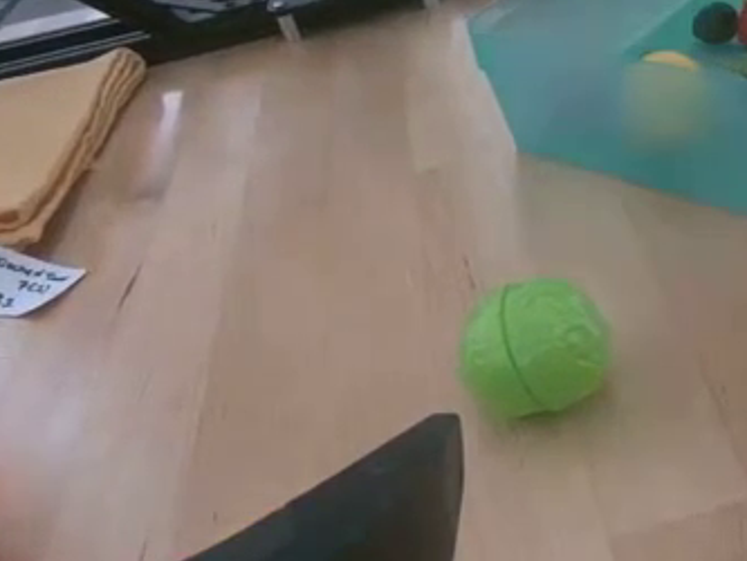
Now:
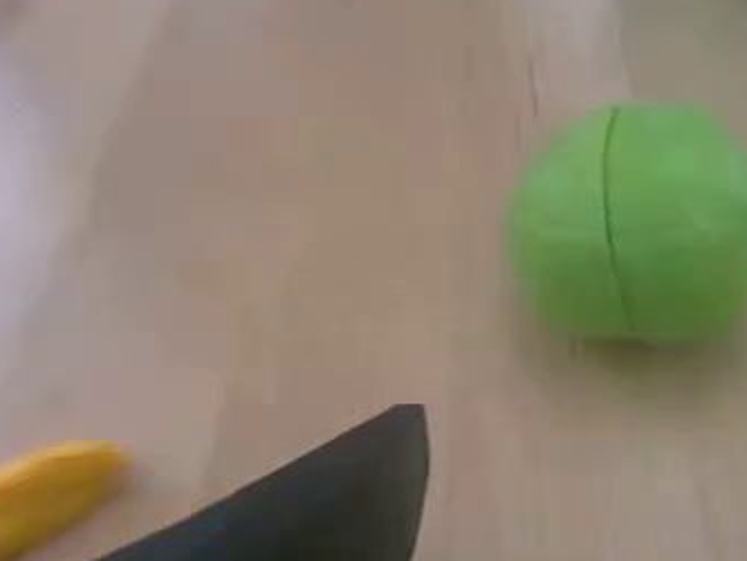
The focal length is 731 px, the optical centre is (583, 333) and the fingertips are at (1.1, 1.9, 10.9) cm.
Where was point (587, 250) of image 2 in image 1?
[501, 368]
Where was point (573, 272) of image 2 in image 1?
[495, 381]
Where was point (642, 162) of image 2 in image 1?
[523, 315]
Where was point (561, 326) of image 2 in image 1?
[496, 412]
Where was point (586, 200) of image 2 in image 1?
[496, 342]
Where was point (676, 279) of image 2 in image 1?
[556, 374]
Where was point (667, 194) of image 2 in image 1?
[538, 329]
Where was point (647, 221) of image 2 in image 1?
[530, 346]
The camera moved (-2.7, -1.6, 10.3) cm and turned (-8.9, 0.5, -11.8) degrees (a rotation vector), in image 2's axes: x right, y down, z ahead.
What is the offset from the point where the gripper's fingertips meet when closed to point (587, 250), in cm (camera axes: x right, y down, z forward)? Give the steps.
Match in image 1: (501, 368)
Lens distortion: small
Corrected for the turn = (501, 368) rotated by (8.9, -0.5, 11.8) degrees = (500, 237)
Disparity in x = 500 - 587 = -87 px
Pixels from centre = 500 - 583 = -83 px
Depth = (focal length * move right - pixels from centre * move ahead) / disparity = (731 * (-2.7) - (-83) * 10.3) / (-87) = (-1973.7 - (-854.9)) / (-87) = -1118.8 / (-87) = 12.9 cm
Right of the camera = (x - centre x) * depth / focal length = (587 - 583) * 12.9 / 731 = 0.1 cm
Down from the camera = (y - centre y) * depth / focal length = (250 - 333) * 12.9 / 731 = -1.5 cm
Offset = (right, down, depth) - fingertips = (0.1, -1.5, 12.9) - (1.1, 1.9, 10.9) = (-1.0, -3.4, 2.0) cm
Would the fingertips close on that exact spot? no
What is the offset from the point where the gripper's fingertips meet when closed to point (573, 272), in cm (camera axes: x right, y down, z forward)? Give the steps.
Match in image 1: (495, 381)
Lens distortion: small
Corrected for the turn = (495, 381) rotated by (8.9, -0.5, 11.8) degrees = (492, 248)
Disparity in x = 492 - 573 = -81 px
Pixels from centre = 492 - 583 = -91 px
Depth = (focal length * move right - pixels from centre * move ahead) / disparity = (731 * (-2.7) - (-91) * 10.3) / (-81) = (-1973.7 - (-937.3)) / (-81) = -1036.4 / (-81) = 12.8 cm
Right of the camera = (x - centre x) * depth / focal length = (573 - 583) * 12.8 / 731 = -0.2 cm
Down from the camera = (y - centre y) * depth / focal length = (272 - 333) * 12.8 / 731 = -1.1 cm
Offset = (right, down, depth) - fingertips = (-0.2, -1.1, 12.8) - (1.1, 1.9, 10.9) = (-1.3, -3.0, 1.9) cm
Would the fingertips close on that exact spot? no
